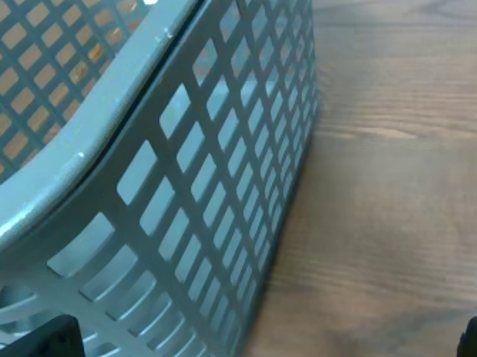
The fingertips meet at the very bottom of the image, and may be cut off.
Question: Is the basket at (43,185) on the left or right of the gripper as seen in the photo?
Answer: left

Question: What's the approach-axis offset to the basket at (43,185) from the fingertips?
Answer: ~0.040 meters

